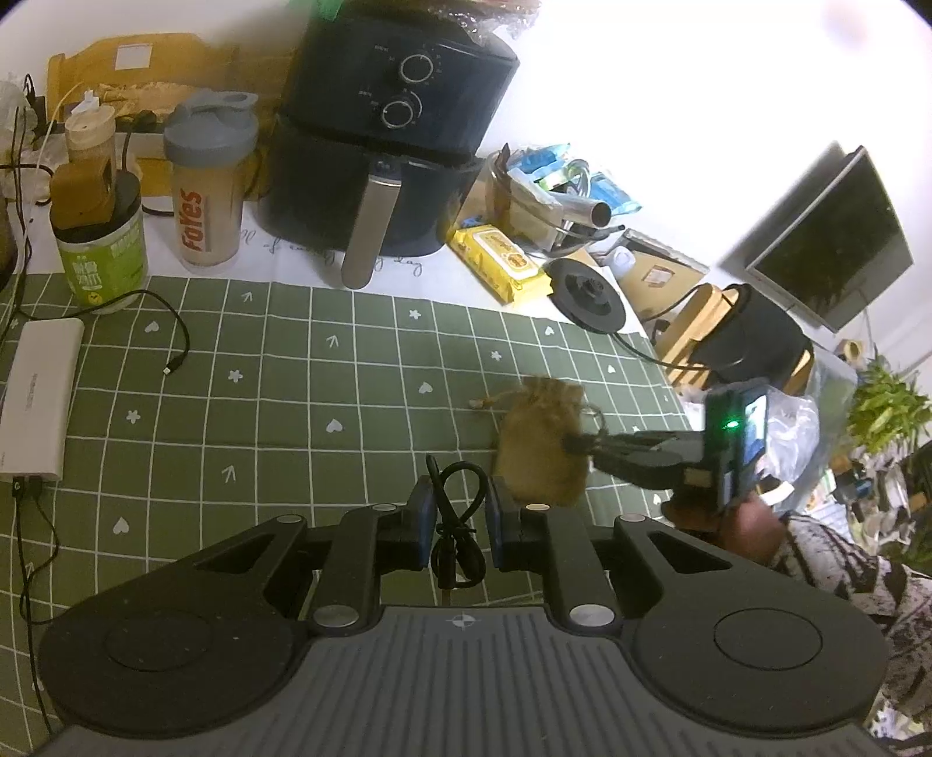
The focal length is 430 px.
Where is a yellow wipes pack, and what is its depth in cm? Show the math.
Location: (500, 262)
Opposite edges: (467, 227), (534, 299)
Span in the image = √((534 − 467)² + (299 − 227)²) = 98 px
Physical span ≈ 13.8 cm
Depth = focal length × physical span / span in the image = 430 × 13.8 / 98 = 60.6 cm
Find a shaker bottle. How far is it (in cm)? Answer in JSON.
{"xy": [210, 180], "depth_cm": 30.9}
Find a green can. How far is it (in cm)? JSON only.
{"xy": [101, 245], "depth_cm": 26.8}
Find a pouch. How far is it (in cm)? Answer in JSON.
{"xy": [541, 448], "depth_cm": 42.4}
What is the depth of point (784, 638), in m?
0.04
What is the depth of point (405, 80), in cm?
33.3
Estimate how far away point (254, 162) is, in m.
0.51
